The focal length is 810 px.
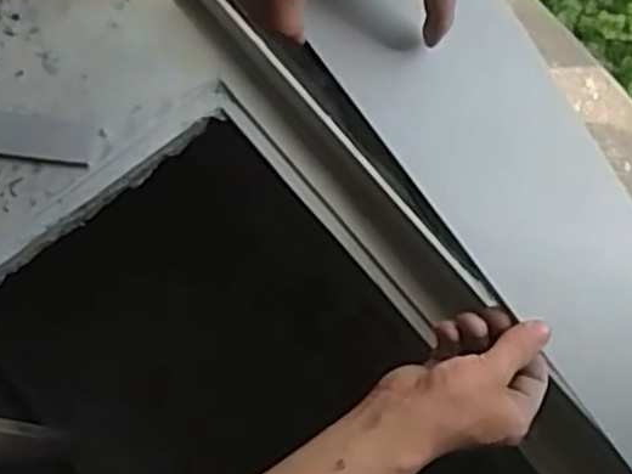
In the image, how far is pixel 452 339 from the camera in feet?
1.976

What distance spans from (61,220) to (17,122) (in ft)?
0.382

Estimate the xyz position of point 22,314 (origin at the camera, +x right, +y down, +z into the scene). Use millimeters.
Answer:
(-636, 168, 1737)

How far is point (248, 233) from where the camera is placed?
5.711 feet

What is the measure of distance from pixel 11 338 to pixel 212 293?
1.439 feet

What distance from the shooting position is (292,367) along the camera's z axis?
1683 millimetres

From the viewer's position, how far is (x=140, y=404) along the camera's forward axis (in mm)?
1696

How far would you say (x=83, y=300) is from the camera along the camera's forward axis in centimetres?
175.5

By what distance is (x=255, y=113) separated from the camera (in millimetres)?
862

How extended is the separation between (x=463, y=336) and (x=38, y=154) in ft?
1.613

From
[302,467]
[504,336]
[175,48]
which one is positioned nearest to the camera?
[302,467]

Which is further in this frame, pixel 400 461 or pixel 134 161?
pixel 134 161

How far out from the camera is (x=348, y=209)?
82.4cm

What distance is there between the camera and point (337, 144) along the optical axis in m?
0.822

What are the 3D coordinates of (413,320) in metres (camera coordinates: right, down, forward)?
(0.097, 0.082, 0.794)

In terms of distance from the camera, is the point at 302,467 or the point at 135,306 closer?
the point at 302,467

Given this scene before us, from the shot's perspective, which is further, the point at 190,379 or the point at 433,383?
the point at 190,379

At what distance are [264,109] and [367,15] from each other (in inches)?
13.30

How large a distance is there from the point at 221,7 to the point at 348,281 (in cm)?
90.7

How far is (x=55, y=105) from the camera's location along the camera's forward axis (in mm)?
859

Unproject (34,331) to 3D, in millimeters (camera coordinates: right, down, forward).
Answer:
(-609, 204, 1733)

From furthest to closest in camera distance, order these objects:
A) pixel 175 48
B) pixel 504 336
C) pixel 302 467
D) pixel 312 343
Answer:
pixel 312 343 → pixel 175 48 → pixel 504 336 → pixel 302 467

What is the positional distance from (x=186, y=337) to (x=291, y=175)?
3.156 feet
